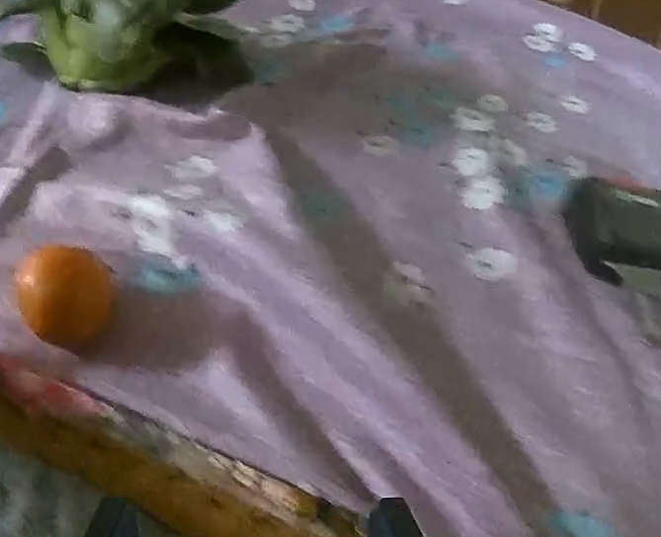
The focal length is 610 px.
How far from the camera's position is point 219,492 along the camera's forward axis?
15.5 centimetres

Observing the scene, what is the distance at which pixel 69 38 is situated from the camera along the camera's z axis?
28.6cm

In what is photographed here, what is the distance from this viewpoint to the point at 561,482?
0.570 ft

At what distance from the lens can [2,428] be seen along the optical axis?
161 millimetres

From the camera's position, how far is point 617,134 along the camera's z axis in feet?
1.066

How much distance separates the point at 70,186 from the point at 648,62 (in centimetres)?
40.4

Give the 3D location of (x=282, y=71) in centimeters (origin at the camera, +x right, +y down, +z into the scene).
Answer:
(-2.5, -11.3, 33.4)

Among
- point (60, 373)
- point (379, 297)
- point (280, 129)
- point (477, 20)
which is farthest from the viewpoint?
point (477, 20)

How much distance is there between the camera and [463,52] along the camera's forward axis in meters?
0.374

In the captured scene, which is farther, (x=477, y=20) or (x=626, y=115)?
(x=477, y=20)

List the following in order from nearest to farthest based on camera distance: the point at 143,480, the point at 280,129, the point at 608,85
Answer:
the point at 143,480
the point at 280,129
the point at 608,85

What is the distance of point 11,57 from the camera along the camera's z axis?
0.347 m

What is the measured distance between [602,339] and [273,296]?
0.125 meters

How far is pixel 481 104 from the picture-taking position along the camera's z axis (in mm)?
328

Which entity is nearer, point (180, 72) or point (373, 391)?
point (373, 391)

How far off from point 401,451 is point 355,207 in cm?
11.4

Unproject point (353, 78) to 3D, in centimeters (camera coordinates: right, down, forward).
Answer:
(1.5, -10.8, 33.4)

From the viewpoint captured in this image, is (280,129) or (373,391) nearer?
(373,391)

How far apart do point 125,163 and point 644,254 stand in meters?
0.227

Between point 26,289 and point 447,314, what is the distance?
0.478 ft

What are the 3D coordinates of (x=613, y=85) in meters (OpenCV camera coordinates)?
(0.192, -0.128, 0.368)

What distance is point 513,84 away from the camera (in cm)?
35.1
